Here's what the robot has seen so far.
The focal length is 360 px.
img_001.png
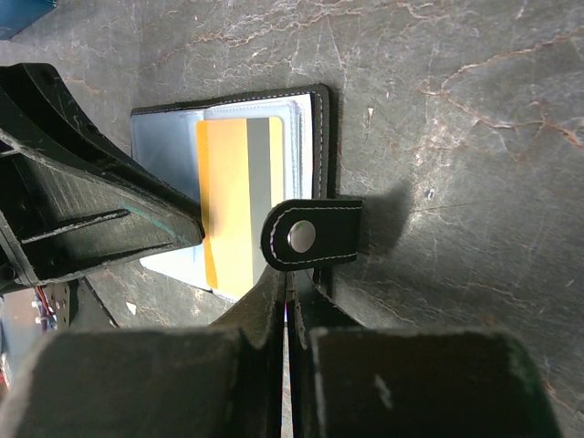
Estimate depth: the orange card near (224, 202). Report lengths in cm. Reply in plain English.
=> Depth: 17.1cm.
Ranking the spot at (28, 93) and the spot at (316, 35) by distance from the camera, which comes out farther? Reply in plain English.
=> My answer is the spot at (28, 93).
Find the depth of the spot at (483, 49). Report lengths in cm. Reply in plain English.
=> The spot at (483, 49) sits about 10.0cm away.
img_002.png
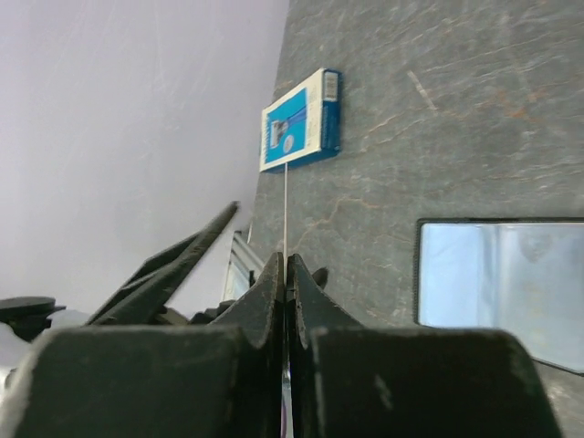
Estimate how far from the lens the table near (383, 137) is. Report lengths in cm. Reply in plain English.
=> The camera is 40.9cm from the table near (383, 137).
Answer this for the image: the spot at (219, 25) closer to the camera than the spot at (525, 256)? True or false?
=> false
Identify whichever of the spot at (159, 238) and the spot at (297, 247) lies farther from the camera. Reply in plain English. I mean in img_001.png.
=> The spot at (159, 238) is more distant.
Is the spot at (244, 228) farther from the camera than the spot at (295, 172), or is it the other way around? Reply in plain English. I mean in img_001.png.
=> The spot at (244, 228) is further.
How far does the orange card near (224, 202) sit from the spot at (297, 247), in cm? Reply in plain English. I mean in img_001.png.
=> I get 7.7cm.
